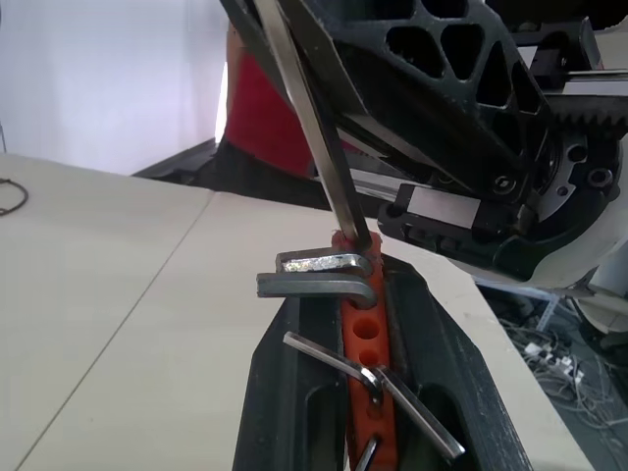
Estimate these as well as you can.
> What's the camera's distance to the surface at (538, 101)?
The depth is 0.079 m.
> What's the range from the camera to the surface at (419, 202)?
It's roughly 0.101 m from the lens.
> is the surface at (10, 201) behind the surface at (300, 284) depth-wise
Yes
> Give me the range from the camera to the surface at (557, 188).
Looks like 0.098 m.
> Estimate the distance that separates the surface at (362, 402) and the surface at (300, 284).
It's about 0.022 m.
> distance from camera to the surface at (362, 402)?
Close to 0.062 m.
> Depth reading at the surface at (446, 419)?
It's roughly 0.056 m from the lens.
